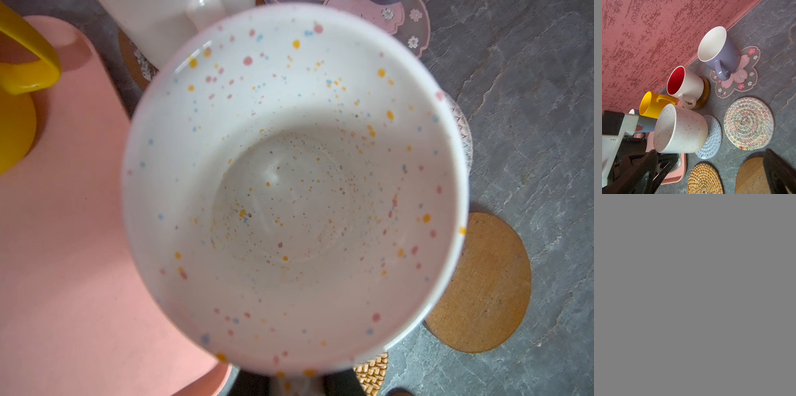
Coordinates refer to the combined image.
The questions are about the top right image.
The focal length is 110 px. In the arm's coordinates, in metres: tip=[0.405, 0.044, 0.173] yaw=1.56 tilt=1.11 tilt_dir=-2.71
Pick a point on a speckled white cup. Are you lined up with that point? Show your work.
Speckled white cup: at (680, 129)
Going straight down, the gripper lands at: (763, 154)
Error right in the image: about -0.098 m
Error up in the image: about 0.039 m
Image right, in the arm's axes = (cos(yaw), sin(yaw)) = (cos(1.56), sin(1.56)) = (0.011, 1.000)
Image up, in the arm's axes = (-sin(yaw), cos(yaw)) = (-1.000, 0.011)
Move = error right * image right + error up * image up = -0.098 * (0.011, 1.000) + 0.039 * (-1.000, 0.011) = (-0.040, -0.098) m
New position = tip + move = (0.405, 0.044) + (-0.040, -0.098) = (0.365, -0.054) m
Length of the move = sqrt((-0.040)^2 + (-0.098)^2) = 0.106 m
Lined up (within 0.02 m)? 0.106 >= 0.02, so no
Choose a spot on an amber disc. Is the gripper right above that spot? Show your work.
Amber disc: at (704, 97)
Going straight down, the gripper lands at: (763, 154)
Error right in the image: about -0.133 m
Error up in the image: about 0.144 m
Image right, in the arm's axes = (cos(yaw), sin(yaw)) = (cos(1.56), sin(1.56)) = (0.011, 1.000)
Image up, in the arm's axes = (-sin(yaw), cos(yaw)) = (-1.000, 0.011)
Move = error right * image right + error up * image up = -0.133 * (0.011, 1.000) + 0.144 * (-1.000, 0.011) = (-0.145, -0.131) m
New position = tip + move = (0.405, 0.044) + (-0.145, -0.131) = (0.260, -0.087) m
Length of the move = sqrt((-0.145)^2 + (-0.131)^2) = 0.195 m
Lined up (within 0.02 m)? 0.195 >= 0.02, so no
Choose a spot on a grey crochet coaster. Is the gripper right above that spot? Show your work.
Grey crochet coaster: at (712, 139)
Going straight down, the gripper lands at: (763, 154)
Error right in the image: about -0.112 m
Error up in the image: about 0.033 m
Image right, in the arm's axes = (cos(yaw), sin(yaw)) = (cos(1.56), sin(1.56)) = (0.011, 1.000)
Image up, in the arm's axes = (-sin(yaw), cos(yaw)) = (-1.000, 0.011)
Move = error right * image right + error up * image up = -0.112 * (0.011, 1.000) + 0.033 * (-1.000, 0.011) = (-0.034, -0.112) m
New position = tip + move = (0.405, 0.044) + (-0.034, -0.112) = (0.371, -0.068) m
Length of the move = sqrt((-0.034)^2 + (-0.112)^2) = 0.117 m
Lined up (within 0.02 m)? 0.117 >= 0.02, so no
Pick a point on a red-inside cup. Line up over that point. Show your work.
Red-inside cup: at (686, 85)
Going straight down, the gripper lands at: (763, 154)
Error right in the image: about -0.134 m
Error up in the image: about 0.152 m
Image right, in the arm's axes = (cos(yaw), sin(yaw)) = (cos(1.56), sin(1.56)) = (0.011, 1.000)
Image up, in the arm's axes = (-sin(yaw), cos(yaw)) = (-1.000, 0.011)
Move = error right * image right + error up * image up = -0.134 * (0.011, 1.000) + 0.152 * (-1.000, 0.011) = (-0.153, -0.132) m
New position = tip + move = (0.405, 0.044) + (-0.153, -0.132) = (0.252, -0.088) m
Length of the move = sqrt((-0.153)^2 + (-0.132)^2) = 0.202 m
Already lined up (within 0.02 m)? 0.202 >= 0.02, so no
